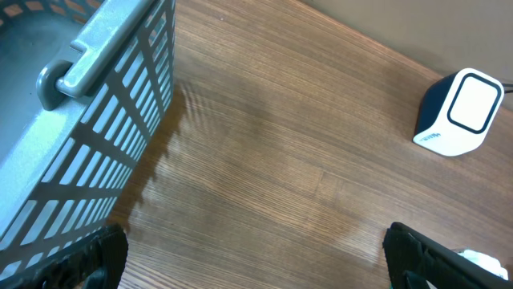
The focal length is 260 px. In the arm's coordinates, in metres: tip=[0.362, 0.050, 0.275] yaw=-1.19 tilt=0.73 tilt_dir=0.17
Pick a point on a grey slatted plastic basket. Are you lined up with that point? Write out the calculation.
Grey slatted plastic basket: pixel (84, 172)
Going straight down, the gripper lands at: (218, 218)
Offset right in the picture ≈ -0.096 m
Offset up in the picture ≈ 0.033 m
Picture right, in the arm's axes = (cos(yaw), sin(yaw)) = (cos(-1.19), sin(-1.19)) = (0.372, -0.928)
Picture up, in the arm's axes = (-sin(yaw), cos(yaw)) = (0.928, 0.372)
Move = offset right * picture right + offset up * picture up = -0.096 * (0.372, -0.928) + 0.033 * (0.928, 0.372) = (-0.005, 0.101) m
Goal = tip + move = (0.362, 0.050) + (-0.005, 0.101) = (0.357, 0.151) m
Distance to move = sqrt((-0.005)^2 + 0.101^2) = 0.101 m
Lined up (within 0.02 m)? 0.101 >= 0.02, so no
